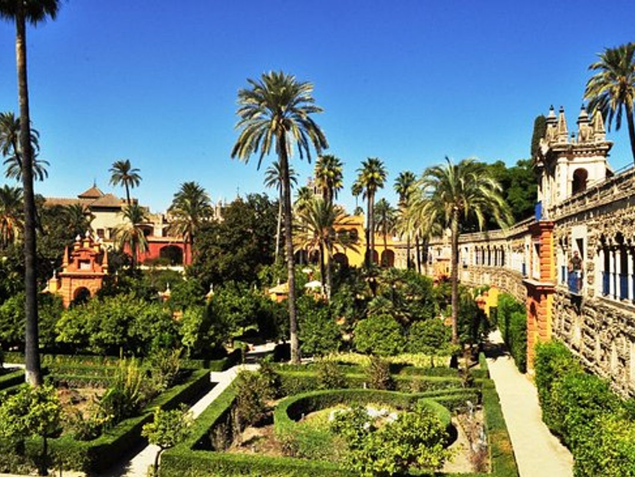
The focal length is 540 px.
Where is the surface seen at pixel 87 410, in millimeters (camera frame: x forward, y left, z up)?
(18510, 7850, -5872)

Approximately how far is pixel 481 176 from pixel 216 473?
19.3 meters

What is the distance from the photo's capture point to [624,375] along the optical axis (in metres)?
14.3

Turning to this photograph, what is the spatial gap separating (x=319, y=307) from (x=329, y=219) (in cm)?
1022

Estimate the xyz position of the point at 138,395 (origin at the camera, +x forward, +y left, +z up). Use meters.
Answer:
(18.21, 6.01, -5.30)

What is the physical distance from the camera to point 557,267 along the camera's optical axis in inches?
903

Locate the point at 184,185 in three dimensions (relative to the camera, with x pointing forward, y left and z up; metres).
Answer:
(63.43, 15.59, 6.21)

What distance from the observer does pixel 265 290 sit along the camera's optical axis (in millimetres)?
45519

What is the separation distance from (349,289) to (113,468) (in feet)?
61.0

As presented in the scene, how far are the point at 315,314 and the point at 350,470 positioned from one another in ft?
49.4

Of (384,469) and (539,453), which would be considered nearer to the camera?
(384,469)

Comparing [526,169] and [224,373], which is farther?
[526,169]

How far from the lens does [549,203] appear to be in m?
24.4

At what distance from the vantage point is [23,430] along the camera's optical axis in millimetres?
13469

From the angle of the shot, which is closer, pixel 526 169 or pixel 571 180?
pixel 571 180

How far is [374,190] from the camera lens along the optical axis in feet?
181

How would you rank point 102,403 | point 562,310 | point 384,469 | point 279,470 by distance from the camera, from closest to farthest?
point 384,469 → point 279,470 → point 102,403 → point 562,310

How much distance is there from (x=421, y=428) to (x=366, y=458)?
1388 millimetres

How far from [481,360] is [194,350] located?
13764mm

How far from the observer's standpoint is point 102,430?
15.8 metres

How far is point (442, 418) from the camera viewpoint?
17.1 meters

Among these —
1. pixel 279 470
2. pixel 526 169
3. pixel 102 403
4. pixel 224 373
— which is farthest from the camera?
pixel 526 169

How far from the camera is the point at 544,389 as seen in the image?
18.7 metres
